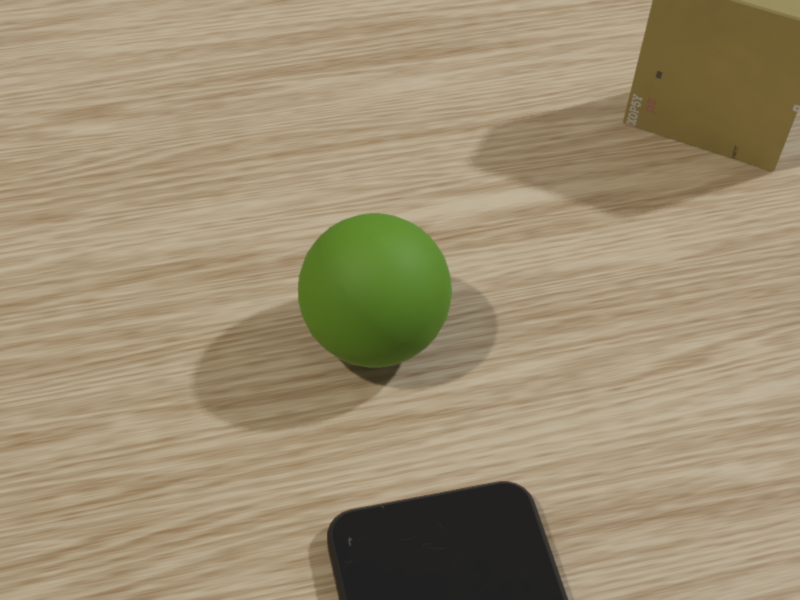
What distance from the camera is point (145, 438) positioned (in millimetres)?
436

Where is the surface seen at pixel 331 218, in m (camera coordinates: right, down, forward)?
(-0.029, -0.034, 0.507)

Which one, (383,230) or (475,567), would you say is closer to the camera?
(475,567)

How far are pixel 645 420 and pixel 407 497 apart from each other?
0.311ft

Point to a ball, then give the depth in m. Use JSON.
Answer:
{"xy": [374, 290], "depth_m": 0.418}

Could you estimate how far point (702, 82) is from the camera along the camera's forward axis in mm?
516

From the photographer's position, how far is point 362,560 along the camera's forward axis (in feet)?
1.312

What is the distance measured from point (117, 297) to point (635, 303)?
0.205 meters

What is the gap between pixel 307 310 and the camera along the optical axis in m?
0.433

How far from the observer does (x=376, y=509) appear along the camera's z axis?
0.412m

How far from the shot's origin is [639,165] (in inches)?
21.01

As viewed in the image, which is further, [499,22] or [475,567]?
[499,22]

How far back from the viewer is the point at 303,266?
0.438 m

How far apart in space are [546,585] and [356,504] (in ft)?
0.235

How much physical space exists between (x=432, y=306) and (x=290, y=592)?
10.9cm

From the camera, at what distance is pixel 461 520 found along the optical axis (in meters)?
0.411

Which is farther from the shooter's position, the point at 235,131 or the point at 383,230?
the point at 235,131

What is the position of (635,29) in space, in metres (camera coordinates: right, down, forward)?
(0.115, -0.133, 0.594)
